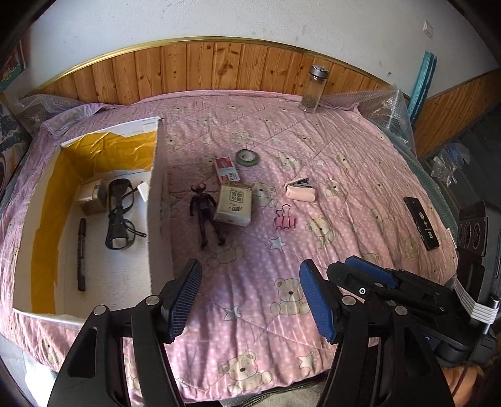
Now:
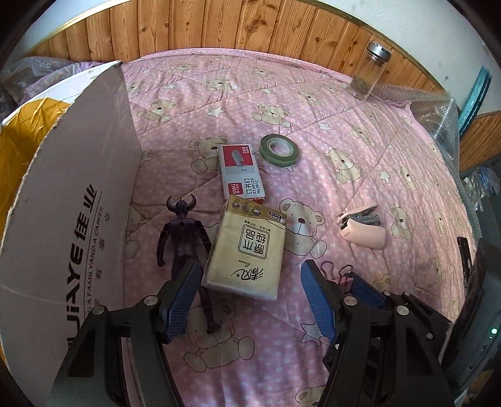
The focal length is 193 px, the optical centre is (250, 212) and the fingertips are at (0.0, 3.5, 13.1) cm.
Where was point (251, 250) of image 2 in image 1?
[235, 199]
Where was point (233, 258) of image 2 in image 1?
[227, 202]
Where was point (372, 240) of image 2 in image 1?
[306, 196]
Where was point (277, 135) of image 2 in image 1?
[245, 150]
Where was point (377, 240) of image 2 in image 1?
[310, 196]
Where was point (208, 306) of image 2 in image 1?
[218, 230]
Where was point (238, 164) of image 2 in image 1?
[225, 167]
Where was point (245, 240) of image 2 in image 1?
[232, 195]
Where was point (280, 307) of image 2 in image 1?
[254, 230]
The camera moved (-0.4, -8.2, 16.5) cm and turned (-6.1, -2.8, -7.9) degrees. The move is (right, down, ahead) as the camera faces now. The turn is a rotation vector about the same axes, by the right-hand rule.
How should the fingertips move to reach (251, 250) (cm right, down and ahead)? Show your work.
In image 1: (235, 199)
Lens distortion: small
Corrected for the turn = (235, 199) rotated by (6.1, 2.8, 7.9) degrees = (248, 177)
Parallax in y = 177 - 250 = -73 px
Pixels from centre = 177 - 212 = -35 px
Depth = (focal length · move down - pixels from centre · move ahead) / parallax = (193 · (-8.2) - (-35) · 16.5) / (-73) = (-1582.6 - (-577.5)) / (-73) = -1005.1 / (-73) = 13.8 cm
Right of the camera = (x - centre x) · depth / focal length = (251 - 250) · 13.8 / 193 = 0.1 cm
Down from the camera = (y - centre y) · depth / focal length = (250 - 212) · 13.8 / 193 = 2.7 cm
From the fingertips = (right, down, depth) - fingertips = (0.1, 2.7, 13.8) - (0.0, 3.5, 13.1) = (0.1, -0.8, 0.7) cm
Would closing now pinch that exact spot? maybe
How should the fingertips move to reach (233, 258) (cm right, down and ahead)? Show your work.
In image 1: (227, 202)
Lens distortion: small
Corrected for the turn = (227, 202) rotated by (6.1, 2.8, 7.9) degrees = (239, 179)
Parallax in y = 179 - 258 = -79 px
Pixels from centre = 179 - 212 = -33 px
Depth = (focal length · move down - pixels from centre · move ahead) / parallax = (193 · (-8.2) - (-33) · 16.5) / (-79) = (-1582.6 - (-544.5)) / (-79) = -1038.1 / (-79) = 13.1 cm
Right of the camera = (x - centre x) · depth / focal length = (233 - 250) · 13.1 / 193 = -1.2 cm
Down from the camera = (y - centre y) · depth / focal length = (258 - 212) · 13.1 / 193 = 3.1 cm
From the fingertips = (right, down, depth) - fingertips = (-1.2, 3.1, 13.1) - (0.0, 3.5, 13.1) = (-1.2, -0.4, 0.0) cm
Would closing now pinch that exact spot? yes
